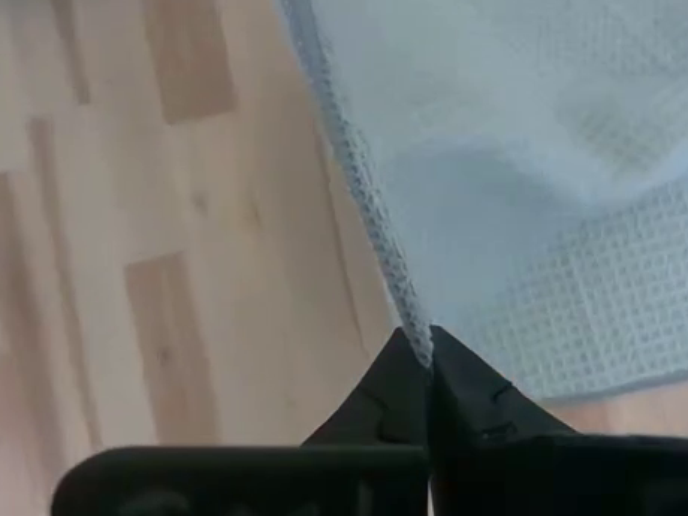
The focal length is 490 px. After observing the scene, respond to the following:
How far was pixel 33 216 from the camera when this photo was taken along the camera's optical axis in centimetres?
30.8

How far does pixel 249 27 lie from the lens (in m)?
0.292

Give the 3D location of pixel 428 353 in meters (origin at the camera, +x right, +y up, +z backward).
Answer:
(0.016, -0.018, -0.089)

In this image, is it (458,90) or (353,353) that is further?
(353,353)

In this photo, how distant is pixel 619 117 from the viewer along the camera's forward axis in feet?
0.811

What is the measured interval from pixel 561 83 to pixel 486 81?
40 millimetres

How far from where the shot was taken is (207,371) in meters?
0.291

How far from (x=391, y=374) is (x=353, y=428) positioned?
0.061ft

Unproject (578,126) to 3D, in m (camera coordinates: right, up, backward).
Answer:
(0.123, 0.069, -0.249)

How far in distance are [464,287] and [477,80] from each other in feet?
0.359

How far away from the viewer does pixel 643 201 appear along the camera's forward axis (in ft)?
0.809

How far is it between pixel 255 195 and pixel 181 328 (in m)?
0.091

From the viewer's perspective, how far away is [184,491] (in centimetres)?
3.6

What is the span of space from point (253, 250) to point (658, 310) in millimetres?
225

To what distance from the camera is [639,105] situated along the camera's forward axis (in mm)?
246

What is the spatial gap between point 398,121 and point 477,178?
0.050 m

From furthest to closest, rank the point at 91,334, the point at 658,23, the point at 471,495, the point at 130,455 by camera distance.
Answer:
the point at 91,334
the point at 658,23
the point at 471,495
the point at 130,455

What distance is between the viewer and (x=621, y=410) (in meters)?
0.257

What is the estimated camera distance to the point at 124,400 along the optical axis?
297mm

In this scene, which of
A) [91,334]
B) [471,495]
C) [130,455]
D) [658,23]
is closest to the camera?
[130,455]

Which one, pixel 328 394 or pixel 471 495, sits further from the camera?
pixel 328 394

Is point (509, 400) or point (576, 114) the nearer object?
point (509, 400)

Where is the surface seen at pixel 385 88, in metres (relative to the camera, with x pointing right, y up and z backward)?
(0.022, 0.088, -0.253)
